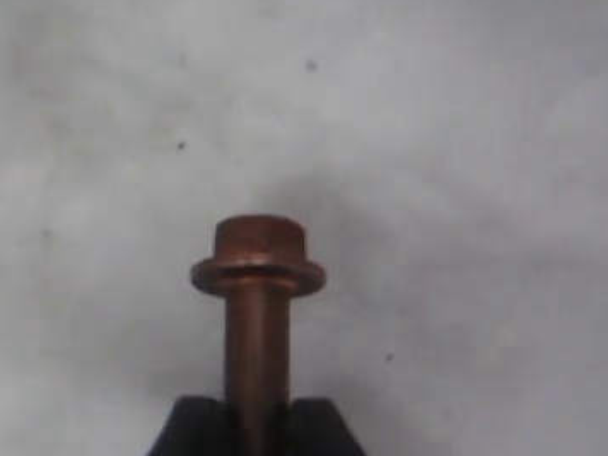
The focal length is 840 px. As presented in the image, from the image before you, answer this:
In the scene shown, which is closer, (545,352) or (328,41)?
(328,41)

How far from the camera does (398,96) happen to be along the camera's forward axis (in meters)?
0.15

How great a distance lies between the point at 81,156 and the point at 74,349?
0.127 ft

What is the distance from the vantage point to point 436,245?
15.9cm

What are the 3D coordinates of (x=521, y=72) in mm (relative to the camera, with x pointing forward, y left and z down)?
(149, -38, -27)

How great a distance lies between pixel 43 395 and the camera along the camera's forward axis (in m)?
0.16

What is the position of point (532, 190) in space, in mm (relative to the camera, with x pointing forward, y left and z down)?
(156, -42, -7)

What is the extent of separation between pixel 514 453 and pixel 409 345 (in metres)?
0.03

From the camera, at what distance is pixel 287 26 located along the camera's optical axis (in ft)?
0.47

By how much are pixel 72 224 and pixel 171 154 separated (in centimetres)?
2.3

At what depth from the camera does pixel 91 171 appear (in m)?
0.15

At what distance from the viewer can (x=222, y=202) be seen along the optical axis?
0.15 metres

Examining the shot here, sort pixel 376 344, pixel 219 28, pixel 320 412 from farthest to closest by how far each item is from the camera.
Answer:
pixel 376 344
pixel 219 28
pixel 320 412

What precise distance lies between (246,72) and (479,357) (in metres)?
0.07

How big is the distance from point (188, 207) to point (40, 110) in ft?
0.10

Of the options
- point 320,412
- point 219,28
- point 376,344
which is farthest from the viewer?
point 376,344

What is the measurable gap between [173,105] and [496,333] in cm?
7.6

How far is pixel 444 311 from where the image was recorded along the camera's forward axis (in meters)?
0.16

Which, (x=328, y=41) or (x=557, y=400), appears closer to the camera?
(x=328, y=41)

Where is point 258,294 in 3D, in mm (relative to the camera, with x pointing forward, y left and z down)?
(110, 6, 9)

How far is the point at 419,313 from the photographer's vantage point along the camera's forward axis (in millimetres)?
163

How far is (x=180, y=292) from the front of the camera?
0.16 m
